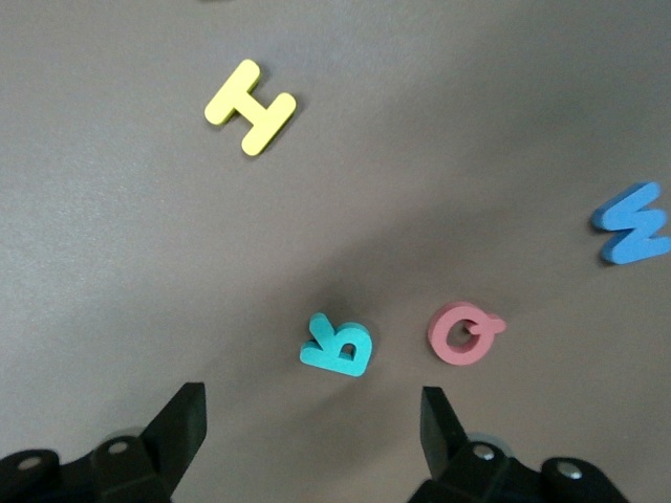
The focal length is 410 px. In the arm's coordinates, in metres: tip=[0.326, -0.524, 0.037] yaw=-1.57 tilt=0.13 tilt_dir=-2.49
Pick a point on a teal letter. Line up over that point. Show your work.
Teal letter: pixel (339, 346)
Where the gripper would land: (311, 365)
Gap right in the picture ≈ 0.014 m
Gap up in the picture ≈ 0.009 m
Picture right, in the arm's axes = (cos(yaw), sin(yaw)) = (cos(-1.57), sin(-1.57)) = (0.001, -1.000)
Picture up, in the arm's axes = (-sin(yaw), cos(yaw)) = (1.000, 0.001)
Move = gap right * picture right + gap up * picture up = 0.014 * (0.001, -1.000) + 0.009 * (1.000, 0.001) = (0.009, -0.014) m
New position = tip + move = (0.326, -0.524) + (0.009, -0.014) = (0.335, -0.538) m
Length of the move = sqrt(0.009^2 + (-0.014)^2) = 0.017 m
Lined up to begin with (within 0.02 m)? 0.017 < 0.02, so yes
